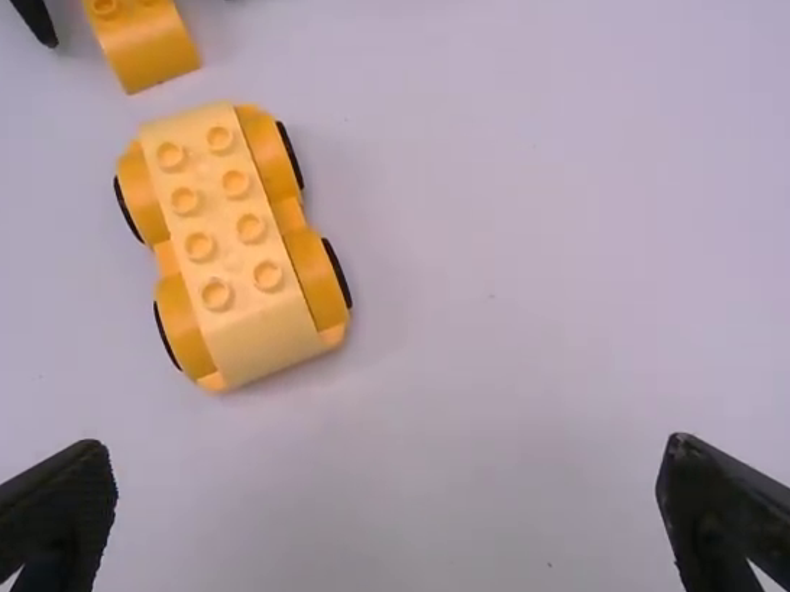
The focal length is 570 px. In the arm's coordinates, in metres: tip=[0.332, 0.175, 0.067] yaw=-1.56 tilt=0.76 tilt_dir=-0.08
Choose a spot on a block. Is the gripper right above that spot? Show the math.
Block: at (129, 7)
Spot straight below the gripper: (361, 455)
Offset right in the image ≈ -0.090 m
Offset up in the image ≈ 0.164 m
Image right, in the arm's axes = (cos(yaw), sin(yaw)) = (cos(-1.56), sin(-1.56)) = (0.011, -1.000)
Image up, in the arm's axes = (-sin(yaw), cos(yaw)) = (1.000, 0.011)
Move = offset right × image right + offset up × image up = -0.090 × (0.011, -1.000) + 0.164 × (1.000, 0.011) = (0.163, 0.092) m
Goal = tip + move = (0.332, 0.175) + (0.163, 0.092) = (0.495, 0.267) m
Length of the move = √(0.163² + 0.092²) = 0.187 m
Lined up (within 0.02 m)? 0.187 ≥ 0.02, so no
